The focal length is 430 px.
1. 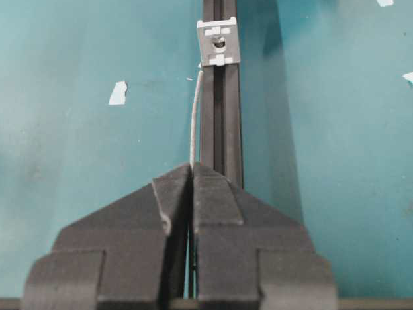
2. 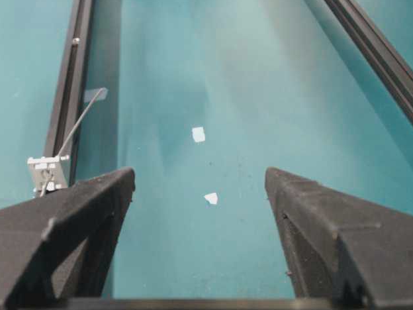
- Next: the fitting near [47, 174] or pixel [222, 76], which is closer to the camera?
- The fitting near [47, 174].
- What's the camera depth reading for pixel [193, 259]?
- 0.289 m or so.
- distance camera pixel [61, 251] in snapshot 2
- Roughly 0.087 m.
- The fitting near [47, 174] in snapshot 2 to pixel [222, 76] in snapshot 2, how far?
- Approximately 0.224 m.
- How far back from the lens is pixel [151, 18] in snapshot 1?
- Close to 0.306 m.
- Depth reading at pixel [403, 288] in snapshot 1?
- Estimated at 0.192 m.
